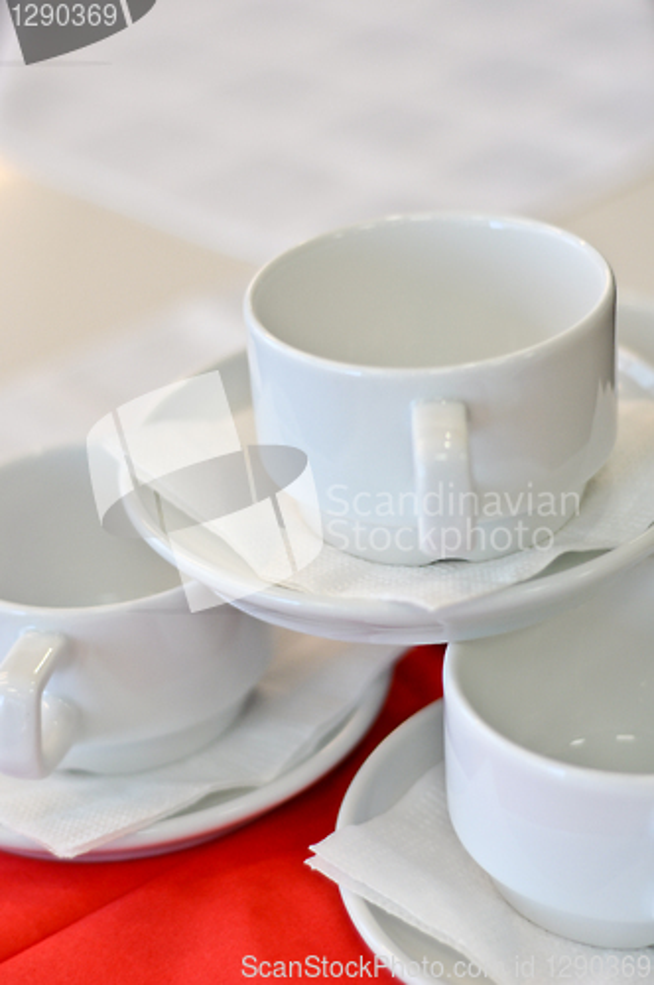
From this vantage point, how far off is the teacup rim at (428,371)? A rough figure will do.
31 cm
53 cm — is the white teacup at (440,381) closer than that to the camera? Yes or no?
yes
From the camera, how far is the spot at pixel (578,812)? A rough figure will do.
34 cm
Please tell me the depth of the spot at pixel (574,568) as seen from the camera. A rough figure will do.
33 cm
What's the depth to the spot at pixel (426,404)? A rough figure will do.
31 cm
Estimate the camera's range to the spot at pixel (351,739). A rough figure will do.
43 cm
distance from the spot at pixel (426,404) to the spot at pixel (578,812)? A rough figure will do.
10 cm
